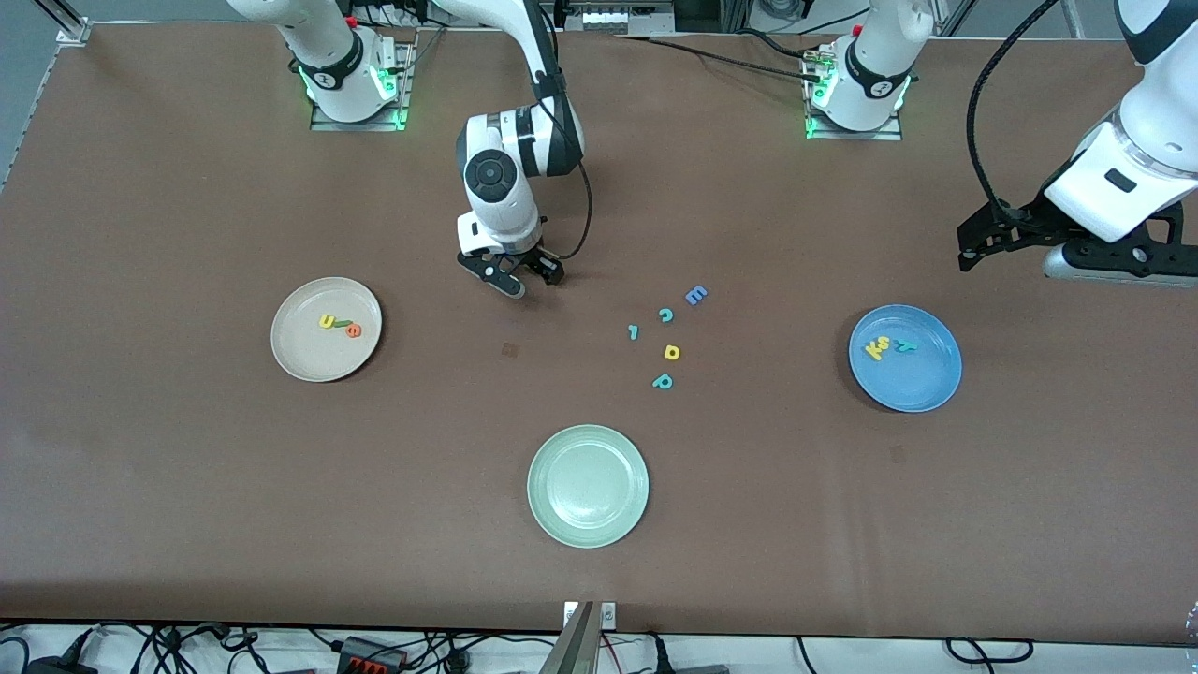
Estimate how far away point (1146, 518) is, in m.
1.013
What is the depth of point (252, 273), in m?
1.160
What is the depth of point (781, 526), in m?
1.011
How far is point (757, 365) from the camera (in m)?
1.101
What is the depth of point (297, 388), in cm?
108.4
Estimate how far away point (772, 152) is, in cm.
124.7
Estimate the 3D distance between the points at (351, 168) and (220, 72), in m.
0.387
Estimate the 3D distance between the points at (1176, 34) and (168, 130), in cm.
155.1
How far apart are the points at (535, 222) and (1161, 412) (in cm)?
113.2
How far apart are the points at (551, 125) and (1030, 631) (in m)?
1.069
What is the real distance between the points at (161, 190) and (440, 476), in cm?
82.4
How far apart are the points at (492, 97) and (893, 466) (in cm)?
105.7
